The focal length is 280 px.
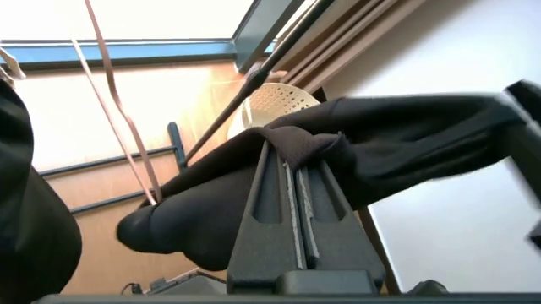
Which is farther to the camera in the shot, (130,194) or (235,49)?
(235,49)

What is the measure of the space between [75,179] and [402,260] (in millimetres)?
1596

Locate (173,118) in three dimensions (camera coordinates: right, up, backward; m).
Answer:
(-0.441, 0.162, -1.297)

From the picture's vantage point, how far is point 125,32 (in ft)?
4.147

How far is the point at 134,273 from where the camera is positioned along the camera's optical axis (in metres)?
1.067

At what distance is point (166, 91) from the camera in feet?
4.285

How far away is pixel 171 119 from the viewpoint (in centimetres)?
128.9

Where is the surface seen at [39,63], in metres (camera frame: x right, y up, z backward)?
(-0.865, 0.340, -1.037)

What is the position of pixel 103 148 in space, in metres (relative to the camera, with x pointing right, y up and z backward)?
(-0.667, 0.020, -1.117)

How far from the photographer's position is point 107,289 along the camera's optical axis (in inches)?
40.07

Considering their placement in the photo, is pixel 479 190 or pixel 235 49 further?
pixel 235 49

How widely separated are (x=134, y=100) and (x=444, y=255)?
5.217 ft

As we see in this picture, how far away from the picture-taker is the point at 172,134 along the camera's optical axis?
1251mm

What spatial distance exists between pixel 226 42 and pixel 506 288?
169.9cm

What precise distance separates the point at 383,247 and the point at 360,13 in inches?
48.00

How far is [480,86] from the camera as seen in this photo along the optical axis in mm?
1042

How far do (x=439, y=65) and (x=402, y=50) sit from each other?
0.181 m

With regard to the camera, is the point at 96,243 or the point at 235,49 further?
the point at 235,49

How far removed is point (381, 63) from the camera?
135.5 cm

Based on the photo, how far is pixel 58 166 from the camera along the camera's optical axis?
102.9cm

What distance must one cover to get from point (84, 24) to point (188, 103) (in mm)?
522
